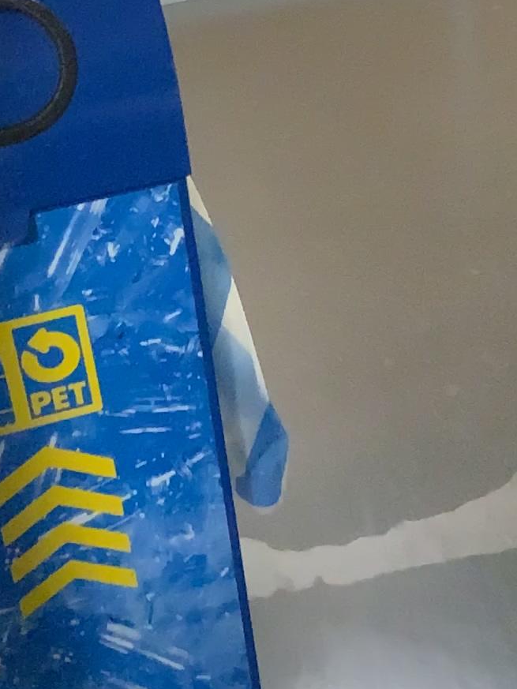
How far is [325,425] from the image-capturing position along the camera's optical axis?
218 cm

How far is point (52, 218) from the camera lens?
3.77 ft

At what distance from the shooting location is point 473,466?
2.08 meters

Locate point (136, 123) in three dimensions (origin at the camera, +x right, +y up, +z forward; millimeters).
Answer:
(-109, 198, 1110)

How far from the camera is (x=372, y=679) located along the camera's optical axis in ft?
5.73

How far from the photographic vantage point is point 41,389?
1232 mm

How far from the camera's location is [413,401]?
2.23m

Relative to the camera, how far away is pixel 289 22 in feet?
12.6

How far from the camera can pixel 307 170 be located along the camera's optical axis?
9.77 feet

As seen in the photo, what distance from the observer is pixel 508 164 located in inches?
115

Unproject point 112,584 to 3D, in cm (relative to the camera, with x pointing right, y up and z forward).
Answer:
(-16, -26, 140)

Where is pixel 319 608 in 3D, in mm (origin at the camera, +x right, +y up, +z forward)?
(84, -372, 1859)
